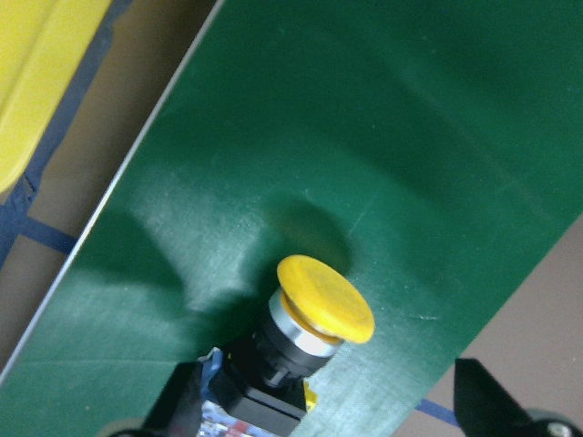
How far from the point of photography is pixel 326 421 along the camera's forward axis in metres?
0.18

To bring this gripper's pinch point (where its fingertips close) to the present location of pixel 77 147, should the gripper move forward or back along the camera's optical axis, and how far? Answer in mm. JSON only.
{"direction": "forward", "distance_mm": 28}

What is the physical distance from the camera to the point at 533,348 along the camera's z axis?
28.6 centimetres

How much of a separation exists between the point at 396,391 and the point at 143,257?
116 millimetres

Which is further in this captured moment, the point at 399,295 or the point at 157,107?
the point at 399,295

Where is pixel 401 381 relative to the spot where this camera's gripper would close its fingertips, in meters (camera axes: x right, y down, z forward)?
(0.033, 0.010, 0.014)

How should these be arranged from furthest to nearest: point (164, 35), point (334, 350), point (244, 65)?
point (164, 35), point (334, 350), point (244, 65)

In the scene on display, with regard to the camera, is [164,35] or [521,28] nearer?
[521,28]

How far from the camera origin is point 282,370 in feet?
0.47

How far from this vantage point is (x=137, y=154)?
12.7cm

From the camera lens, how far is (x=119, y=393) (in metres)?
0.15

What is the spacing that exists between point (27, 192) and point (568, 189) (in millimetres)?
224

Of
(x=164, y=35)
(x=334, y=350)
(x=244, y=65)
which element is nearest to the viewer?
(x=244, y=65)

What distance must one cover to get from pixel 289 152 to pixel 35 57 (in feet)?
0.32

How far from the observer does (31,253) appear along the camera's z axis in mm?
201

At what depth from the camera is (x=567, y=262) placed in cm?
26.5

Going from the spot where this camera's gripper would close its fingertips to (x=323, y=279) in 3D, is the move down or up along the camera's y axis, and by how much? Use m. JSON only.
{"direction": "up", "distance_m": 0.037}

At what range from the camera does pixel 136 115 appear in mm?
188

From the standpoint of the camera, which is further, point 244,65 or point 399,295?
point 399,295

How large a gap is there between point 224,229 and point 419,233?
69mm

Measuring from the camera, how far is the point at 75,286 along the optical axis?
0.453 ft

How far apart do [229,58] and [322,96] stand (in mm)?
30

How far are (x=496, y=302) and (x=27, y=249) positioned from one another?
0.689ft

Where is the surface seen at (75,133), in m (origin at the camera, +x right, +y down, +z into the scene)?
(-0.096, -0.037, 0.186)

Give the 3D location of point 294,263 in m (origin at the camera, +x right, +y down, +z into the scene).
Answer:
(0.000, 0.015, 0.146)

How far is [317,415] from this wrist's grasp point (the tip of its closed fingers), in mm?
27

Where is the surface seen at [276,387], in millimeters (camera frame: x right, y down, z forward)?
(-6, 57, 143)
